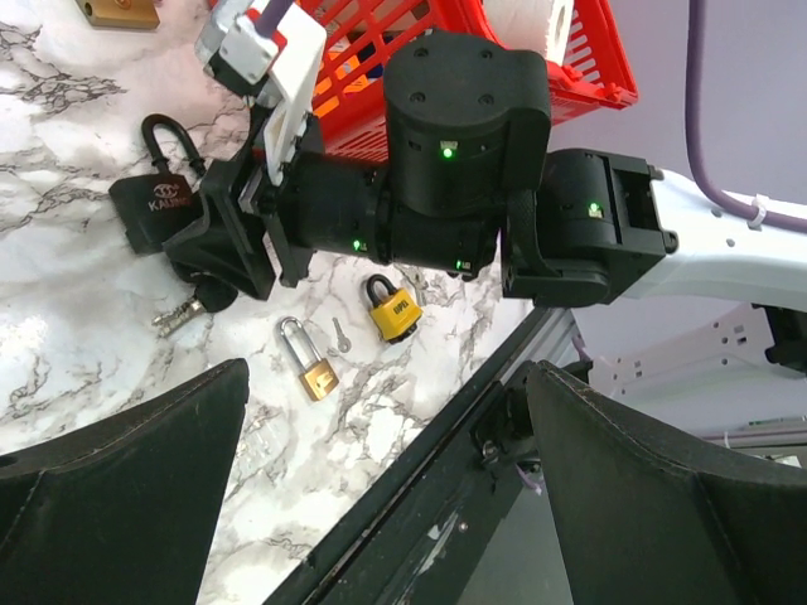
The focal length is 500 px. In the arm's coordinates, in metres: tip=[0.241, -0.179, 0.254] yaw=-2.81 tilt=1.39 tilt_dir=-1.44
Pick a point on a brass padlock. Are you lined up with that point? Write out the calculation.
Brass padlock: pixel (318, 377)
Spot straight below the gripper: (101, 450)
Gap right in the image: about 0.150 m
Gap up in the image: about 0.075 m
Image right, in the arm's axes = (cos(yaw), sin(yaw)) = (cos(-2.81), sin(-2.81)) = (-0.946, -0.326)
Image up, in the arm's axes = (-sin(yaw), cos(yaw)) = (0.326, -0.946)
Move = gap right * image right + gap up * image up = 0.150 * (-0.946, -0.326) + 0.075 * (0.326, -0.946) = (-0.117, -0.120) m
New position = tip + move = (0.241, -0.179) + (-0.117, -0.120) = (0.124, -0.299) m
Distance to move = sqrt((-0.117)^2 + (-0.120)^2) = 0.168 m
Lined up (within 0.02 m)? 0.168 >= 0.02, so no
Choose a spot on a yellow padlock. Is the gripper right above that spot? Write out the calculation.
Yellow padlock: pixel (396, 314)
Spot straight below the gripper: (101, 450)
Gap right in the image: about 0.227 m
Gap up in the image: about 0.155 m
Image right, in the arm's axes = (cos(yaw), sin(yaw)) = (cos(-2.81), sin(-2.81)) = (-0.946, -0.326)
Image up, in the arm's axes = (-sin(yaw), cos(yaw)) = (0.326, -0.946)
Move = gap right * image right + gap up * image up = 0.227 * (-0.946, -0.326) + 0.155 * (0.326, -0.946) = (-0.164, -0.221) m
New position = tip + move = (0.241, -0.179) + (-0.164, -0.221) = (0.077, -0.400) m
Distance to move = sqrt((-0.164)^2 + (-0.221)^2) = 0.275 m
Lined up (within 0.02 m)? 0.275 >= 0.02, so no
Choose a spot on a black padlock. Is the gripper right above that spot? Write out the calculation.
Black padlock: pixel (158, 204)
Spot straight below the gripper: (101, 450)
Gap right in the image: about -0.011 m (measured in the arm's xy plane; from this camera angle, the point appears right of the landing spot)
Gap up in the image: about 0.157 m
Image right, in the arm's axes = (cos(yaw), sin(yaw)) = (cos(-2.81), sin(-2.81)) = (-0.946, -0.326)
Image up, in the arm's axes = (-sin(yaw), cos(yaw)) = (0.326, -0.946)
Move = gap right * image right + gap up * image up = -0.011 * (-0.946, -0.326) + 0.157 * (0.326, -0.946) = (0.062, -0.145) m
New position = tip + move = (0.241, -0.179) + (0.062, -0.145) = (0.303, -0.324) m
Distance to move = sqrt(0.062^2 + (-0.145)^2) = 0.158 m
Lined up (within 0.02 m)? 0.158 >= 0.02, so no
